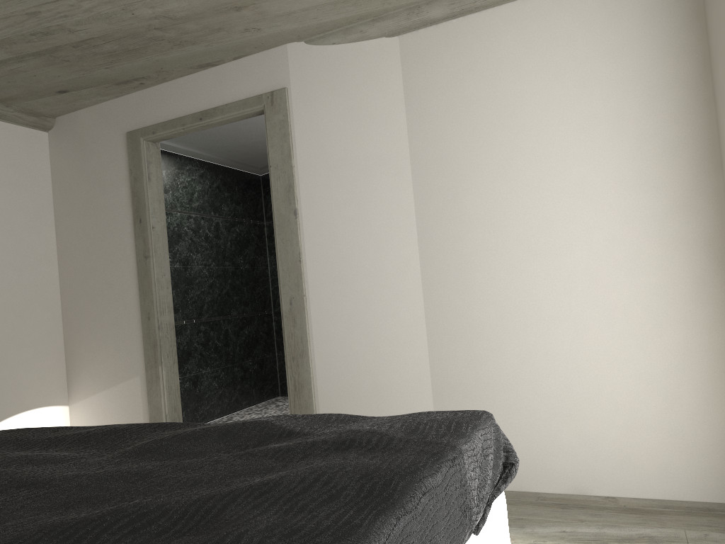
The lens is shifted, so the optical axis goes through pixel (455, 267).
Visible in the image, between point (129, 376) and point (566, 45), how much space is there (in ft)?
12.5

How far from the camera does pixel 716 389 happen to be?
299 centimetres

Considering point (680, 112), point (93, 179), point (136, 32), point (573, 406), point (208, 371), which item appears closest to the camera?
point (680, 112)

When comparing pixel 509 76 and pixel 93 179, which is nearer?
pixel 509 76

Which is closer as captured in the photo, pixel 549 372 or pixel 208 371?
pixel 549 372

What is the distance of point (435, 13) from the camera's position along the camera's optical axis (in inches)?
139

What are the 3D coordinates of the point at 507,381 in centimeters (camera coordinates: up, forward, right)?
(-64, 345, 29)

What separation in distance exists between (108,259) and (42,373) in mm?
1006

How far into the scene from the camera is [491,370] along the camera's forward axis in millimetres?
3487

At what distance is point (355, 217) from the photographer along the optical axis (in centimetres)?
378

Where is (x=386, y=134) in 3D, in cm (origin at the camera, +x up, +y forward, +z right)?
(80, 373, -42)

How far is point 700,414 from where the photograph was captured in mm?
3024

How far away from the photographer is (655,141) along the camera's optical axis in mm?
3095

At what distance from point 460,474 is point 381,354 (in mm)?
2322

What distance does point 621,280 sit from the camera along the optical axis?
125 inches

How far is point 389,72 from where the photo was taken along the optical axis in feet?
12.2

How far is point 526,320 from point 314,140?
1.73 meters

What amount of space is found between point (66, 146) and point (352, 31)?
270 centimetres

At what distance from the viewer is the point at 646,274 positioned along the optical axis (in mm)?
3124

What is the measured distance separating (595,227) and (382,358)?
148cm

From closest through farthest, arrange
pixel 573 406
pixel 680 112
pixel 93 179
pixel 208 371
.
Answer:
pixel 680 112 < pixel 573 406 < pixel 93 179 < pixel 208 371

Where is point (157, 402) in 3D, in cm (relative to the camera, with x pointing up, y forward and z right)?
(-97, 442, -213)

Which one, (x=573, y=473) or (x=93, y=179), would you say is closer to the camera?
(x=573, y=473)
